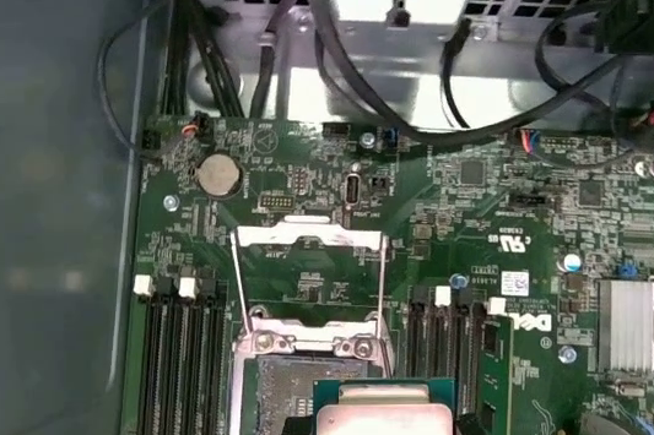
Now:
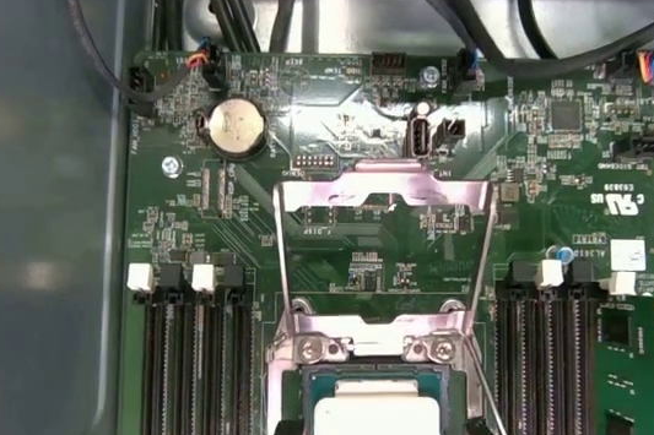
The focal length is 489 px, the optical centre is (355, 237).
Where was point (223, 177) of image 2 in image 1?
[208, 211]
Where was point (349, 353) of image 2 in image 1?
[293, 347]
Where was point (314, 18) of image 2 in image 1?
[286, 87]
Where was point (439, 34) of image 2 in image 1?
hidden
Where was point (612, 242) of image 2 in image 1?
[503, 272]
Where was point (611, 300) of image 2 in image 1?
[489, 318]
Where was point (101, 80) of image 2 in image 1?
[120, 143]
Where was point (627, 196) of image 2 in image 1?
[517, 238]
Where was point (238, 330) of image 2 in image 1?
[213, 326]
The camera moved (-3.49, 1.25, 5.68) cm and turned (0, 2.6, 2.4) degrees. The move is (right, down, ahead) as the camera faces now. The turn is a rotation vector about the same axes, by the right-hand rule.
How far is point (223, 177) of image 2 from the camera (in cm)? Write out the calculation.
In image 1: (208, 211)
Lens distortion: small
Corrected for the turn = (208, 211) rotated by (0, -2.6, -2.4) degrees = (182, 217)
Shift in x = 182 - 223 = -41 px
Pixels from centre = 182 - 355 = -173 px
Depth = (focal length · move right - pixels from centre · move ahead) / shift = (489 · (-3.49) - (-173) · 5.68) / (-41) = (-1706.61 - (-982.64)) / (-41) = -723.97 / (-41) = 17.7 cm
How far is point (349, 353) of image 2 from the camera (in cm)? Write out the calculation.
In image 1: (293, 347)
Lens distortion: small
Corrected for the turn = (293, 347) rotated by (0, -2.6, -2.4) degrees = (275, 351)
Shift in x = 275 - 349 = -74 px
Pixels from centre = 275 - 355 = -80 px
Depth = (focal length · move right - pixels from centre · move ahead) / shift = (489 · (-3.49) - (-80) · 5.68) / (-74) = (-1706.61 - (-454.4)) / (-74) = -1252.21 / (-74) = 16.9 cm
